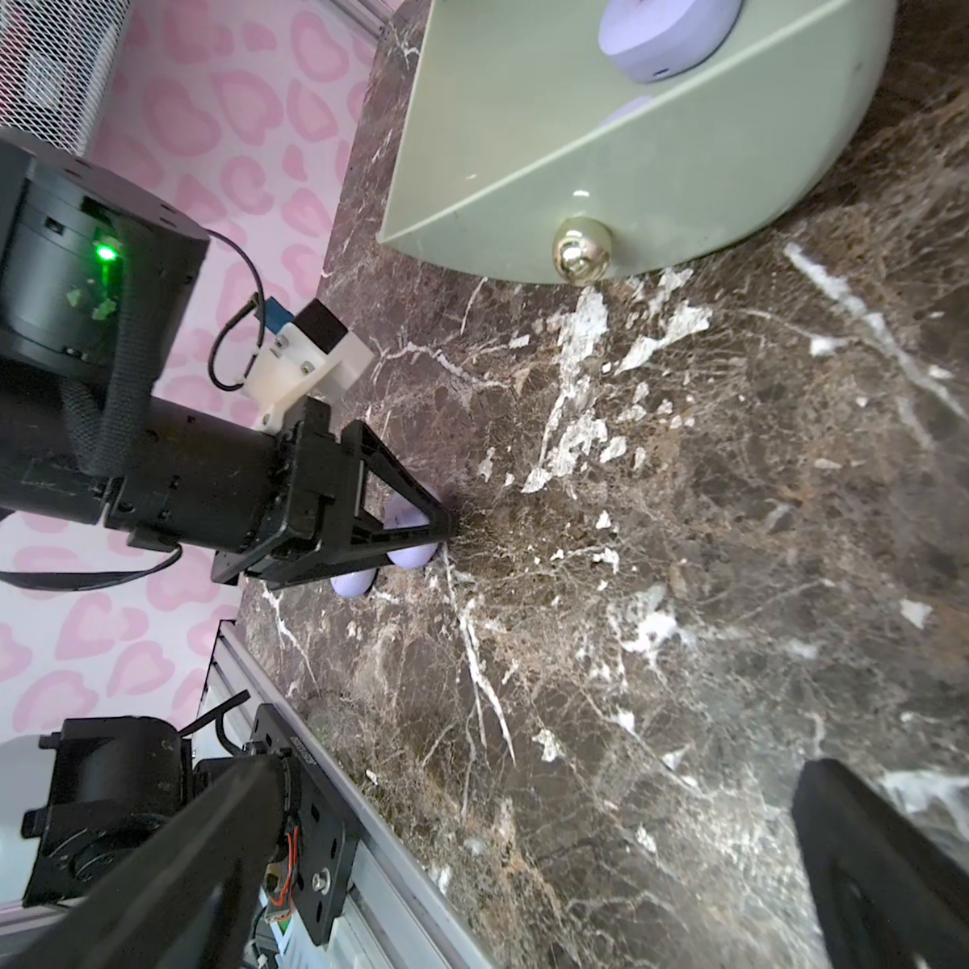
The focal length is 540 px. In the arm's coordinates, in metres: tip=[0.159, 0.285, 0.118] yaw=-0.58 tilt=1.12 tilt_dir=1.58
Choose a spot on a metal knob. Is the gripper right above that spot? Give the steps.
Metal knob: pixel (585, 244)
Where the gripper would land: (806, 767)
Offset right in the image ≈ -0.021 m
Offset up in the image ≈ 0.160 m
Image right, in the arm's axes = (cos(yaw), sin(yaw)) = (cos(-0.58), sin(-0.58)) = (0.836, -0.548)
Image up, in the arm's axes = (-sin(yaw), cos(yaw)) = (0.548, 0.836)
Move = offset right × image right + offset up × image up = -0.021 × (0.836, -0.548) + 0.160 × (0.548, 0.836) = (0.070, 0.145) m
Goal = tip + move = (0.159, 0.285) + (0.070, 0.145) = (0.229, 0.430) m
Length of the move = √(0.070² + 0.145²) = 0.161 m
Lined up (within 0.02 m)? 0.161 ≥ 0.02, so no
